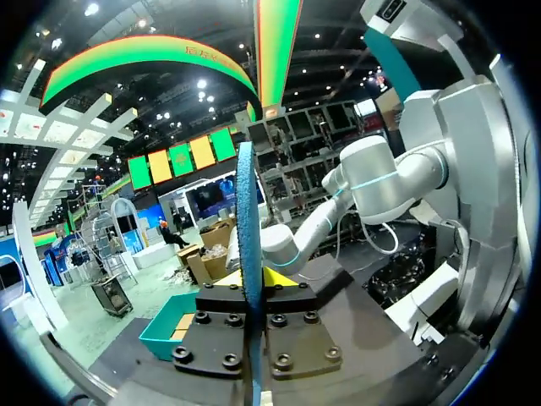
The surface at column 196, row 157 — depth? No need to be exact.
About 648 cm.
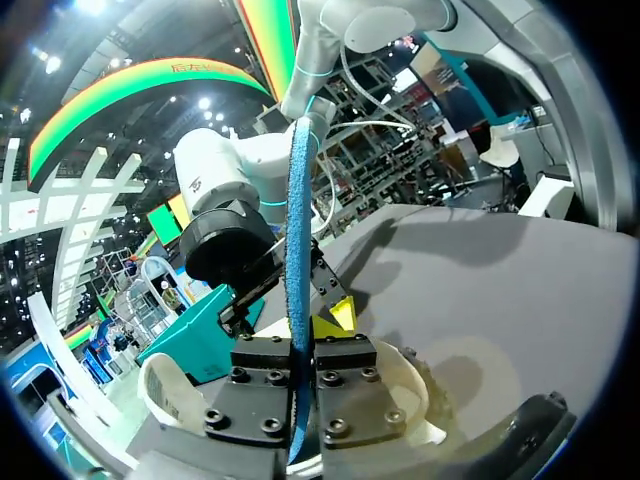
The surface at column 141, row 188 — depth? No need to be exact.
About 487 cm.
